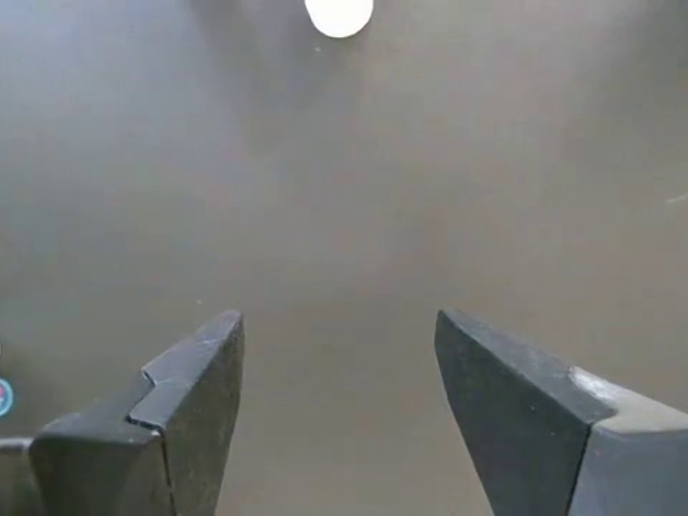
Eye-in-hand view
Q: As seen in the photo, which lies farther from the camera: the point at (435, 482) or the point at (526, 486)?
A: the point at (435, 482)
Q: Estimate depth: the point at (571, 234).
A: about 229 millimeters
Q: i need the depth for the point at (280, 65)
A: about 250 millimeters
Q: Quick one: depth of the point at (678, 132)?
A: about 228 millimeters
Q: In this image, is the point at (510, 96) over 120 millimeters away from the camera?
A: yep
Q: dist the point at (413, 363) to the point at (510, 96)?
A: about 140 millimeters
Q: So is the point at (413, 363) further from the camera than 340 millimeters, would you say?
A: nope
